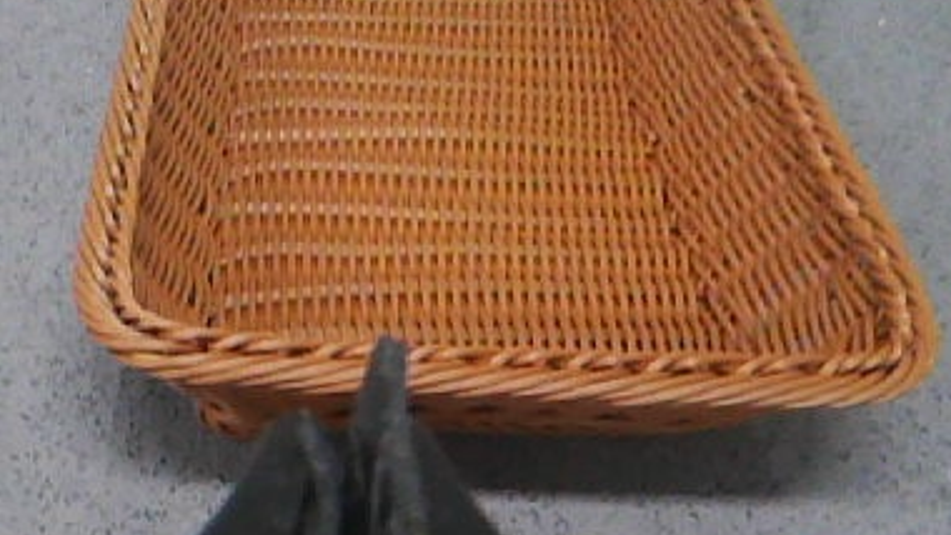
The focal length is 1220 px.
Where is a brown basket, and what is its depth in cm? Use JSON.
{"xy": [156, 81], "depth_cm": 42.4}
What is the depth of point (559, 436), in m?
0.390
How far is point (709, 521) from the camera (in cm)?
37.2
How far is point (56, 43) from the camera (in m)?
0.534
